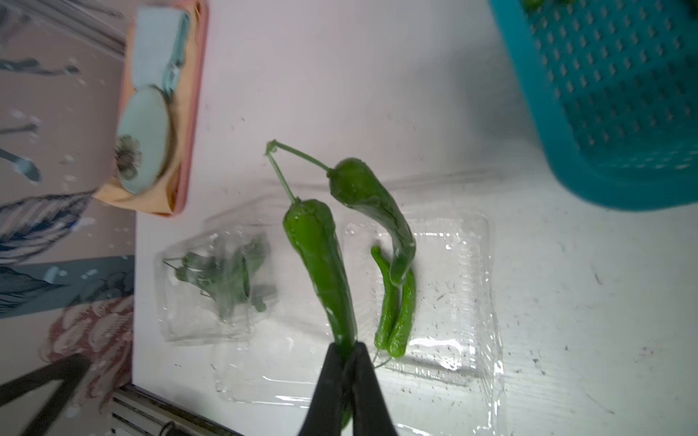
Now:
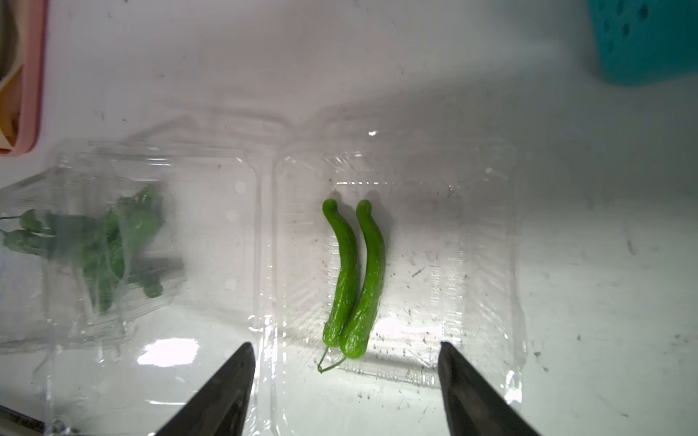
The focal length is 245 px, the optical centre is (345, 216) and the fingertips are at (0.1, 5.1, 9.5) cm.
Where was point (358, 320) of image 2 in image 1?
[398, 329]
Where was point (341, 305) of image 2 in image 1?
[386, 319]
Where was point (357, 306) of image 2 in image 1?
[397, 320]
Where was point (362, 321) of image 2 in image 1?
[401, 330]
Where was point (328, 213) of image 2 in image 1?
[375, 255]
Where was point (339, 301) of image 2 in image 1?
[384, 316]
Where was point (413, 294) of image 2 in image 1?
[438, 313]
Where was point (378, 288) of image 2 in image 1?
[411, 307]
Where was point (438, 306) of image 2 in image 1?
[457, 322]
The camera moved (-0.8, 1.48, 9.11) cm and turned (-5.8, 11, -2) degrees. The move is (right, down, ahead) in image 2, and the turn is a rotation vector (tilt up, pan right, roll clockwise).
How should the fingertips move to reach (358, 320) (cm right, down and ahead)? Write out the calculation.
Same point in image 1: (398, 329)
Lens distortion: small, but non-square pixels can throw off triangulation
Estimated depth ~ 16.7 cm
Right of the camera ~ 0.9 cm
Down from the camera ~ 6.6 cm
Offset = (right, down, depth) - fingertips = (0.9, 6.6, 16.7) - (0.1, 5.1, 9.5) = (0.8, 1.5, 7.2) cm
Is that point where the fingertips would close? no
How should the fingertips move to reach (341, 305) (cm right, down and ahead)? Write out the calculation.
Same point in image 1: (386, 319)
Lens distortion: small, but non-square pixels can throw off triangulation
Estimated depth ~ 17.2 cm
Right of the camera ~ -0.3 cm
Down from the camera ~ 5.9 cm
Offset = (right, down, depth) - fingertips = (-0.3, 5.9, 17.2) - (0.1, 5.1, 9.5) = (-0.4, 0.8, 7.7) cm
Is that point where the fingertips would close? no
